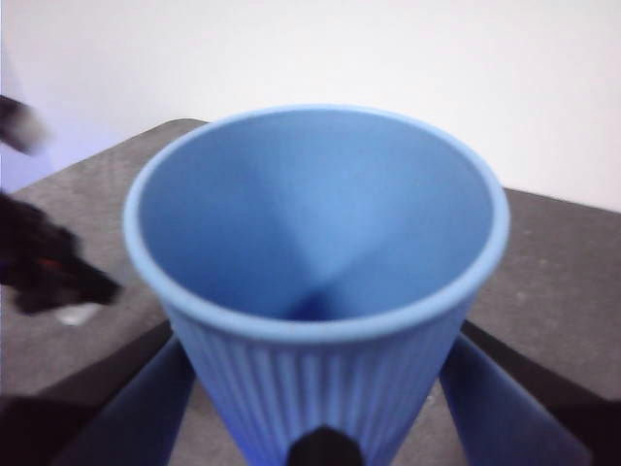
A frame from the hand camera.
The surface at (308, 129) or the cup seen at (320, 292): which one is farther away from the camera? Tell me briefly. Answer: The cup seen at (320, 292).
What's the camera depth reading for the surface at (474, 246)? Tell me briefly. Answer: Around 3.3 inches.
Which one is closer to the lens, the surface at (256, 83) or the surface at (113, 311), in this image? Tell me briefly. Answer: The surface at (113, 311) is closer.
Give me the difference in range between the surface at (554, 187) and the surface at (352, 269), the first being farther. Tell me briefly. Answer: Something like 23.4 inches.
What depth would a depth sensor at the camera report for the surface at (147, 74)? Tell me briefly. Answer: 40.2 inches from the camera.
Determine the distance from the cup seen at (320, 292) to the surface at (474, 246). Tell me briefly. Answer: About 2.9 inches, straight-line.
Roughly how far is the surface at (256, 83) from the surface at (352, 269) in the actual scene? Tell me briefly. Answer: Roughly 32.9 inches in a straight line.
